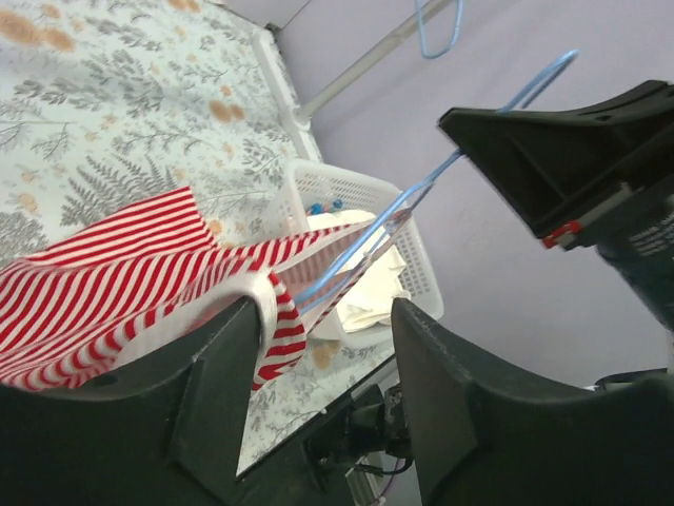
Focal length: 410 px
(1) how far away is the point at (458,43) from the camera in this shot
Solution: about 73 centimeters
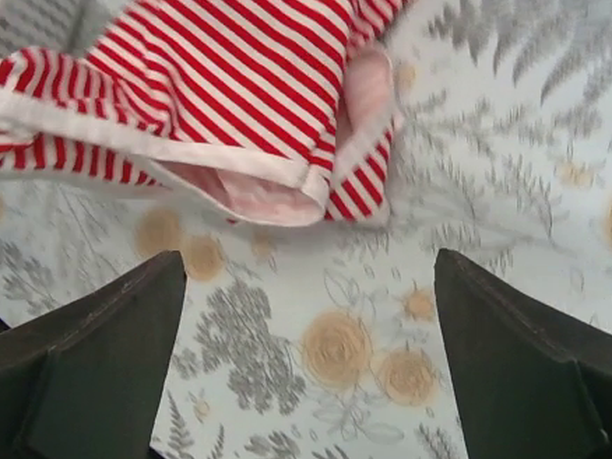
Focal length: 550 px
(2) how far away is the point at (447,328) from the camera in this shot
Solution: about 14 centimeters
